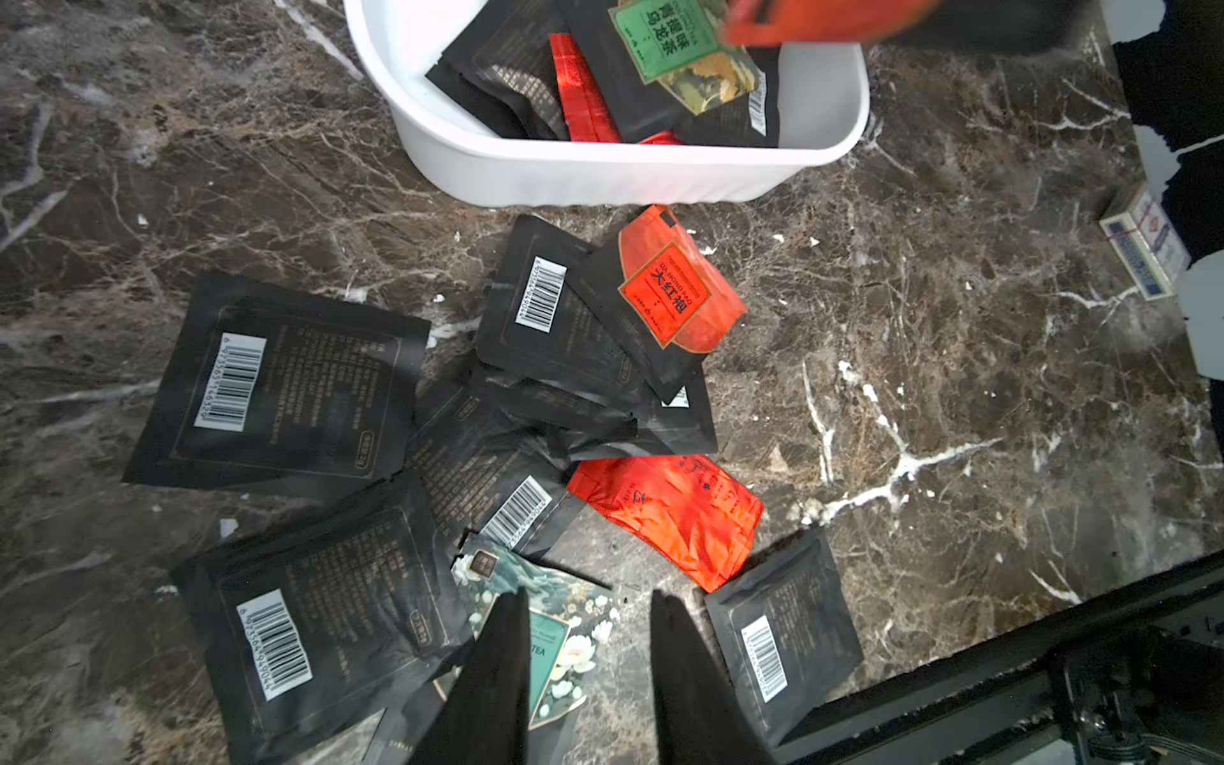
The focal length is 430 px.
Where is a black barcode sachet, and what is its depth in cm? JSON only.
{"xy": [542, 296], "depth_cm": 20.3}
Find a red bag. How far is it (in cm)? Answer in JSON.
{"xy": [673, 500], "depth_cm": 21.1}
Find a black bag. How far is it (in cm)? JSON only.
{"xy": [282, 407], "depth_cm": 17.2}
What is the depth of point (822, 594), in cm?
24.6
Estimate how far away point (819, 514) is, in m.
0.26
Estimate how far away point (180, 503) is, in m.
0.16
